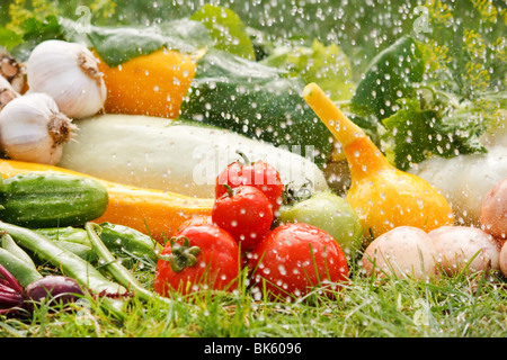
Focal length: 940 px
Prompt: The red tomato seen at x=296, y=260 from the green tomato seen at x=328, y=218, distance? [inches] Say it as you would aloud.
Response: Three inches

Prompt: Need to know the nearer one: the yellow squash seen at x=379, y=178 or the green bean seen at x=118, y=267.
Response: The green bean

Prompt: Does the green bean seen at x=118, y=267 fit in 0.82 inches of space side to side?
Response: Yes

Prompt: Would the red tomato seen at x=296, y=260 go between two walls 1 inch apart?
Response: No

